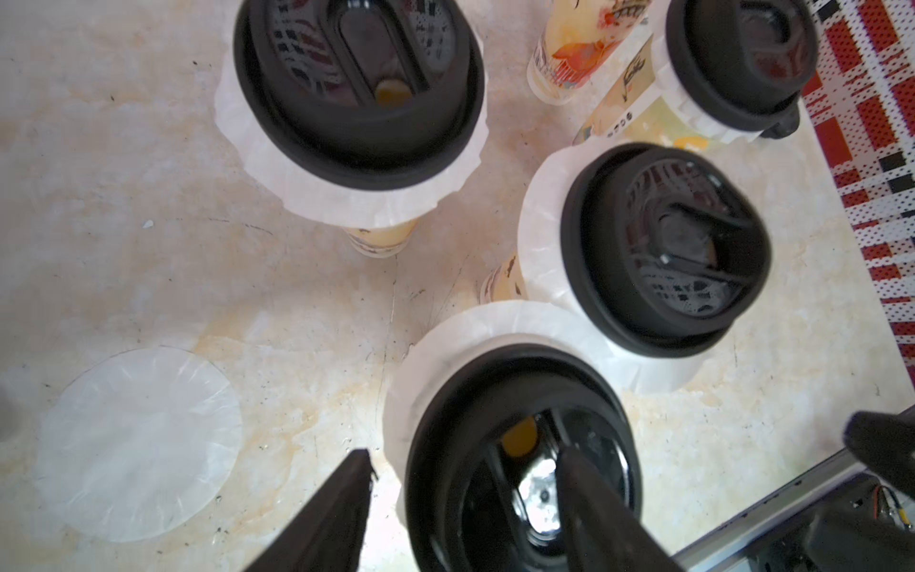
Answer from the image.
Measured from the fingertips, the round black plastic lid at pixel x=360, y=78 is 119 millimeters away.
